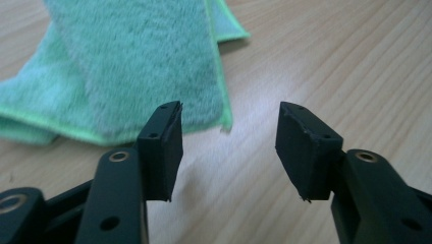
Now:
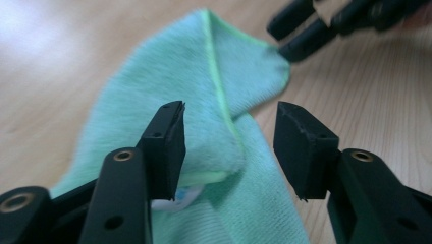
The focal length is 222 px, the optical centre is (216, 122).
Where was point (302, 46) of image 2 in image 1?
moved
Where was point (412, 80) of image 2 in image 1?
out of view
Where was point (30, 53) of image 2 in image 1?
out of view
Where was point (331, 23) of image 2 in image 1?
moved
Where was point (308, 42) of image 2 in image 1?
moved
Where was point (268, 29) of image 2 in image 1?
out of view
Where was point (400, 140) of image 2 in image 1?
out of view
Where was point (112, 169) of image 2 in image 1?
on the gripper
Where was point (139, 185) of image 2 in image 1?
on the gripper
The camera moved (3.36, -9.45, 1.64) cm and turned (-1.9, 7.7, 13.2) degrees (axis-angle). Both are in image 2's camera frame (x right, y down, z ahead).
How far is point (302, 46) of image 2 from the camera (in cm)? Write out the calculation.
In image 1: it moved, so can't triangulate
Estimated depth ≈ 17.6 cm
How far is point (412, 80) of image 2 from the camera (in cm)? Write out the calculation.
In image 1: out of view, so can't triangulate
Estimated depth ≈ 20.5 cm
